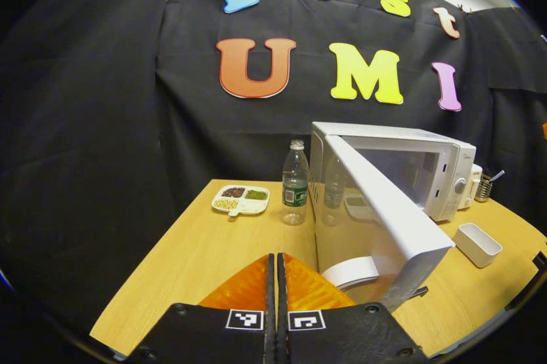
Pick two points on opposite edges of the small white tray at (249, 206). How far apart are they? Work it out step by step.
Actual size ≈ 15.2 cm
Edges: (212, 200), (268, 200)
Apparent size = 268 - 212 = 56 px
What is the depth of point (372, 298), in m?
0.101
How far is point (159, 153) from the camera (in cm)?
68.3
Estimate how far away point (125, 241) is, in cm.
56.0
